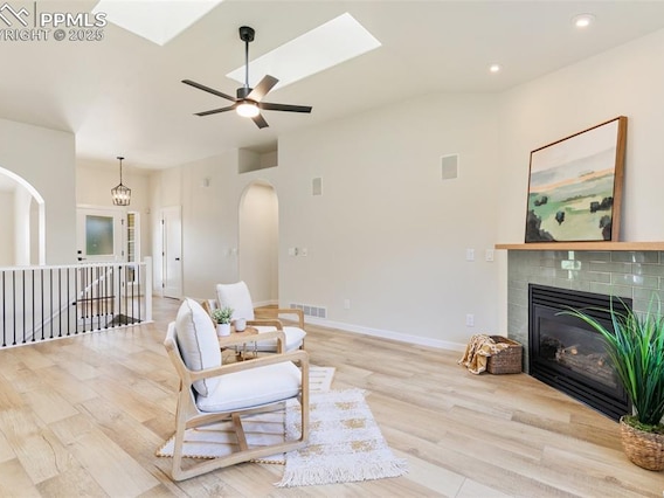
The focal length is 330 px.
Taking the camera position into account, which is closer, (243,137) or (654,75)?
(654,75)

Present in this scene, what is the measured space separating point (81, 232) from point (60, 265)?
3815mm

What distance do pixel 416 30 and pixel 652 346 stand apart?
9.21ft

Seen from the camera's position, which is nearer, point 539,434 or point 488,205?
point 539,434

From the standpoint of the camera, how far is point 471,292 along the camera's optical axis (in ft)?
12.7

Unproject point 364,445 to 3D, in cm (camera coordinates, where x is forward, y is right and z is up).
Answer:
(210, 20, -124)

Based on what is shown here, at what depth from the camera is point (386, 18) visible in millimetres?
2644

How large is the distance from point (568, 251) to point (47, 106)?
6178mm

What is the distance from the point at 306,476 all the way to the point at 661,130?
3244 millimetres

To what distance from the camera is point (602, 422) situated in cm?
242

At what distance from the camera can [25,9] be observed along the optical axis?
2591mm

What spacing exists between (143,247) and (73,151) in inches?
150

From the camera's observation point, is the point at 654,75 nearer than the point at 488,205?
Yes

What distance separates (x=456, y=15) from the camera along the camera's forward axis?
2.55 meters

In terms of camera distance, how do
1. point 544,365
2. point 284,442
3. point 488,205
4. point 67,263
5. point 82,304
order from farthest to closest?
1. point 82,304
2. point 67,263
3. point 488,205
4. point 544,365
5. point 284,442

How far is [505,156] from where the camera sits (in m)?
3.64

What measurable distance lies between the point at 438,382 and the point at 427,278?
4.63 ft

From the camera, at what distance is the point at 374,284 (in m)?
4.63

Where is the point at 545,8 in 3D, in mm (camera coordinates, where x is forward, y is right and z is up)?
(2371, 1517, 1708)

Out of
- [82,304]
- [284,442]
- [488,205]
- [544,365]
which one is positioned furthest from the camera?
[82,304]

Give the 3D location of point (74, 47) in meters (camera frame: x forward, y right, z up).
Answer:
(3.04, -2.33, 1.82)

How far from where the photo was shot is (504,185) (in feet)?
12.0

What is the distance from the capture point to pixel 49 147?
5.17 metres
